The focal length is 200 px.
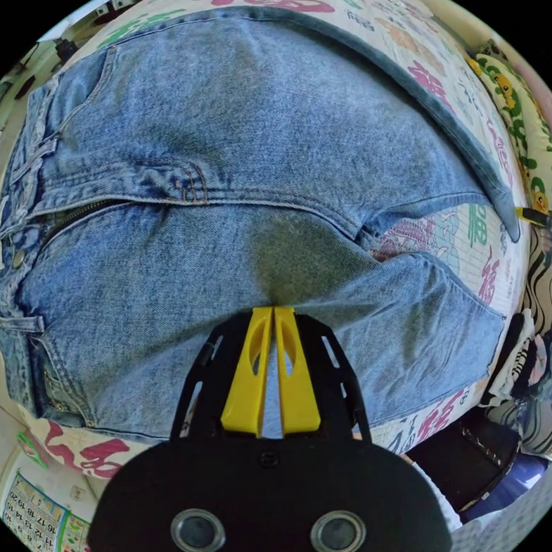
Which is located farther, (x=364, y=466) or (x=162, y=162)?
(x=162, y=162)

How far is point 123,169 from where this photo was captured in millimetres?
99

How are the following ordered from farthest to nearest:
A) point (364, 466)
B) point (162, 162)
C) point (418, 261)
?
point (418, 261), point (162, 162), point (364, 466)

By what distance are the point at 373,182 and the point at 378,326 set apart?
0.409 ft

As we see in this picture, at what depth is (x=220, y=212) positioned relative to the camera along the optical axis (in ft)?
0.378

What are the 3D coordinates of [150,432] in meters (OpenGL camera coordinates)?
(-0.119, -0.141, -0.122)

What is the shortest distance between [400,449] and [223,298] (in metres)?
0.417

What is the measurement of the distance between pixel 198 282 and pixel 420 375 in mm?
283

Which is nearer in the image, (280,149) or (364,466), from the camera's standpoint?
(364,466)

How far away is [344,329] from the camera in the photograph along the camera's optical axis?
5.90 inches

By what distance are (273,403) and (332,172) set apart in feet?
0.627

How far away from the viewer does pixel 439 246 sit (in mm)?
170

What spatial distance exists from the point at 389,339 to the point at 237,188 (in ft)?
0.611

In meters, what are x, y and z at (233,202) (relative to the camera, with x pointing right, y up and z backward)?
(-0.025, 0.046, -0.116)

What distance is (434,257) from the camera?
0.544 feet

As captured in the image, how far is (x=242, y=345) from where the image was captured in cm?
8.8

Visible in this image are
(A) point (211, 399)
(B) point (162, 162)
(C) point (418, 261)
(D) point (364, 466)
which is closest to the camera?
(D) point (364, 466)

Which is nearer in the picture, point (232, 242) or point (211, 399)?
point (211, 399)

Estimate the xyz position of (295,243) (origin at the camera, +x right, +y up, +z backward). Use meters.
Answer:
(0.012, 0.020, -0.123)

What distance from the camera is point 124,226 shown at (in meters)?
0.101

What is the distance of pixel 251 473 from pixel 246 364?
46 millimetres

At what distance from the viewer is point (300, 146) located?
0.124m

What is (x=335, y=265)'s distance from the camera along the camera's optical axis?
0.124 metres
